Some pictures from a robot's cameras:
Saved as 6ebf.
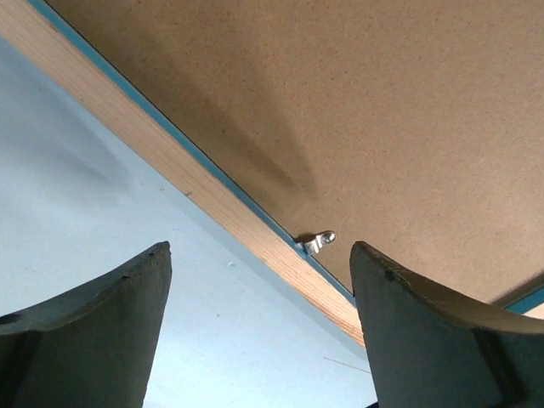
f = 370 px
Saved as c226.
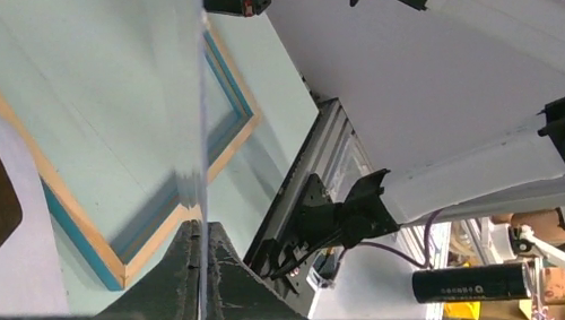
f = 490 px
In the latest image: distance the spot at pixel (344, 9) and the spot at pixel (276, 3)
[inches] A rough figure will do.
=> 5 inches.
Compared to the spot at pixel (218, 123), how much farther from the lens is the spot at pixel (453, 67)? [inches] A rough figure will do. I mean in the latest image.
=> 9 inches.
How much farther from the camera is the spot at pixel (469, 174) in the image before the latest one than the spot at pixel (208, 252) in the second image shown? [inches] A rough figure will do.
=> 2 inches.
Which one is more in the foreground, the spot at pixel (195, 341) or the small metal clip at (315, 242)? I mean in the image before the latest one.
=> The small metal clip at (315, 242).
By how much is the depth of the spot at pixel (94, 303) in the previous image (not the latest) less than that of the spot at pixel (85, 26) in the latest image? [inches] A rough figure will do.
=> 15 inches.
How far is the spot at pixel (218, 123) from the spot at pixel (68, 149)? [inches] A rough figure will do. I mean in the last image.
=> 9 inches.
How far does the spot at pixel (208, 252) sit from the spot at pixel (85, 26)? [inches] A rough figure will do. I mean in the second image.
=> 17 inches.
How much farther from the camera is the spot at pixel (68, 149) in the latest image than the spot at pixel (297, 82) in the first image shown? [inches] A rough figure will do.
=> 11 inches.
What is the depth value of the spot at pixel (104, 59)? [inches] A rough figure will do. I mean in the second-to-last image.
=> 5 inches.
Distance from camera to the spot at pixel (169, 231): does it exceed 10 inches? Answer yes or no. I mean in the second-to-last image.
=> No.
